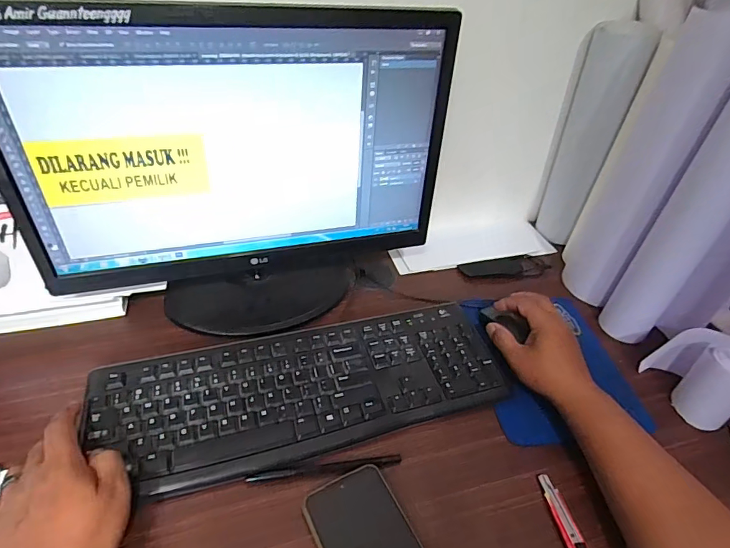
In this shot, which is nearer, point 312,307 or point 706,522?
point 706,522

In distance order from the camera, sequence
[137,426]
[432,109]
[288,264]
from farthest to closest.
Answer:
1. [288,264]
2. [432,109]
3. [137,426]

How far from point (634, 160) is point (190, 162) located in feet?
1.667

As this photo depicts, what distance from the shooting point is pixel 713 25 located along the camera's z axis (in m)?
0.448

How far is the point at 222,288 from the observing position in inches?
23.54

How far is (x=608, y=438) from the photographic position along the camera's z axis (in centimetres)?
41.8

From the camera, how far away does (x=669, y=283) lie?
549 mm

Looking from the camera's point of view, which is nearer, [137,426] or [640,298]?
[137,426]

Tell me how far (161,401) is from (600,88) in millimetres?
670

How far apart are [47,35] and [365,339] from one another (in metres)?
0.411

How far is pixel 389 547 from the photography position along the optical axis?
37.0 cm

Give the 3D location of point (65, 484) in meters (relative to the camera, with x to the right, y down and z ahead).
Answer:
(-0.222, 0.156, 0.327)

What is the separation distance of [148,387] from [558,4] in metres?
0.672

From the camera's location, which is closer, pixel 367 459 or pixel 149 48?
pixel 149 48

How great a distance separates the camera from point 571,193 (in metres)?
0.702

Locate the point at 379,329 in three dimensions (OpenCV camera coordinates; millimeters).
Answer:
(18, 68, 548)

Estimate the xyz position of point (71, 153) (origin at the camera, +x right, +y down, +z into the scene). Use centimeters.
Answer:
(-26.7, -11.0, 40.3)

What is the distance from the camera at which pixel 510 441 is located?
0.473 metres

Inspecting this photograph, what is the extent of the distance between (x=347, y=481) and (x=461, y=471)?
11.6 cm

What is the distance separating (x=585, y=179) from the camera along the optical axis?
67.4cm

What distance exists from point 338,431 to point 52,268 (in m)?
0.339

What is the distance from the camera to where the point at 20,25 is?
1.110 ft

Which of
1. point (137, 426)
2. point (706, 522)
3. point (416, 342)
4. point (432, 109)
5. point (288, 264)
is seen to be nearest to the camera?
point (706, 522)
